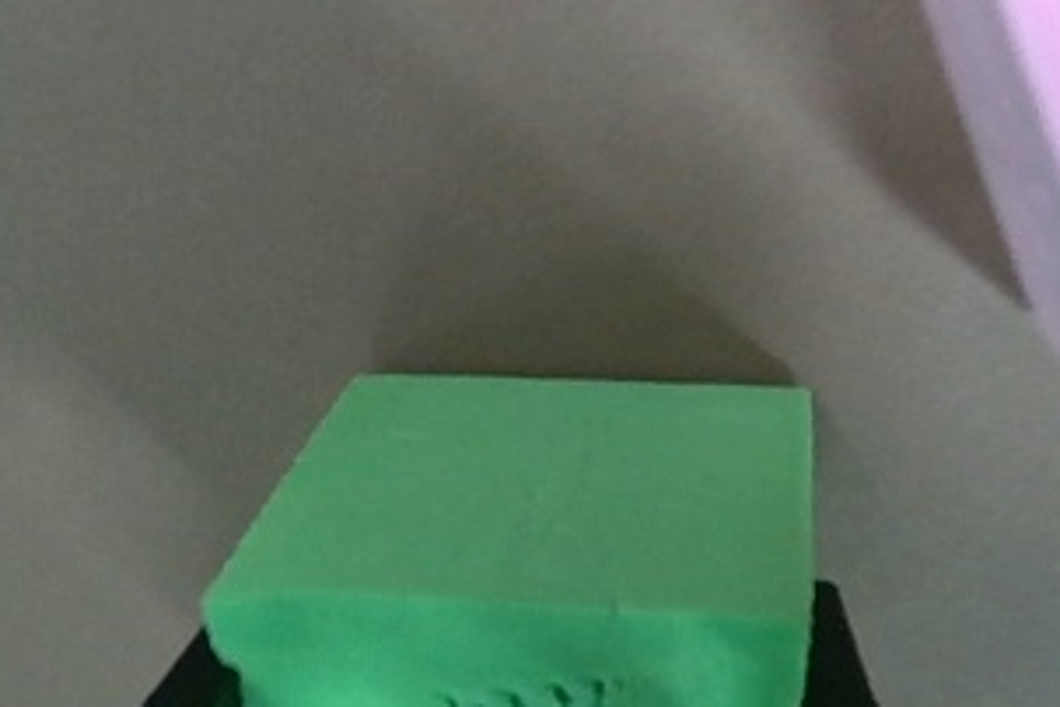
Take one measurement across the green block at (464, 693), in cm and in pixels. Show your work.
True span ≈ 5.4 cm
Endpoints: (246, 693), (799, 693)
Apparent span = 799 - 246 = 553 px
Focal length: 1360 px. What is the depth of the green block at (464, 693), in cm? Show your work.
Depth = focal length · true span / apparent span = 1360 · 5.4 / 553 = 13.3 cm
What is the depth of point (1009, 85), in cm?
12.7
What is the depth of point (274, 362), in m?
0.190
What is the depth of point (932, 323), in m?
0.181
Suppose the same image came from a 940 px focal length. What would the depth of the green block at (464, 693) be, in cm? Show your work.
Depth = focal length · true span / apparent span = 940 · 5.4 / 553 = 9.2 cm
